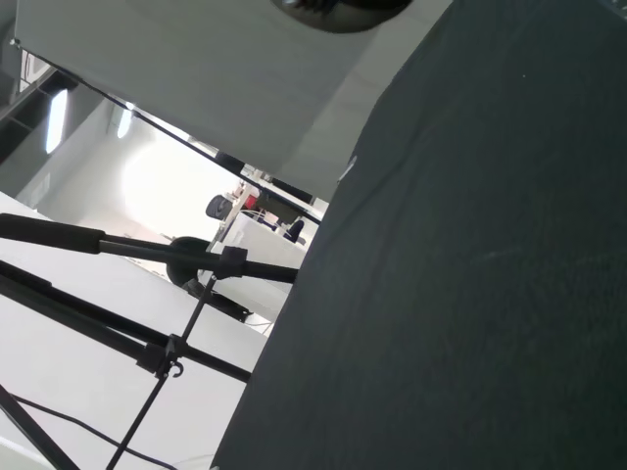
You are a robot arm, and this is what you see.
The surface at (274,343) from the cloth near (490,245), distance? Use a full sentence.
The cloth near (490,245) lies at a distance from the surface at (274,343) of about 361 mm.
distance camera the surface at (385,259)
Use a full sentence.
The estimated depth of the surface at (385,259) from the camera is 409 mm.
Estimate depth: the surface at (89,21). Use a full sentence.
From the viewpoint of this photo, the surface at (89,21) is 1872 mm away.
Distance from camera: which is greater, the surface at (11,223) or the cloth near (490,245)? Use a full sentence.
Of the surface at (11,223) and the cloth near (490,245), the more remote from the camera is the surface at (11,223).
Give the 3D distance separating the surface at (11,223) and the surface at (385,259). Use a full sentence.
The distance of the surface at (11,223) from the surface at (385,259) is about 559 mm.
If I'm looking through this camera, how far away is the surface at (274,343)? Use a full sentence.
The distance between the camera and the surface at (274,343) comes out to 599 mm.
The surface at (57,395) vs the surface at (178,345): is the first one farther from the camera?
Yes.
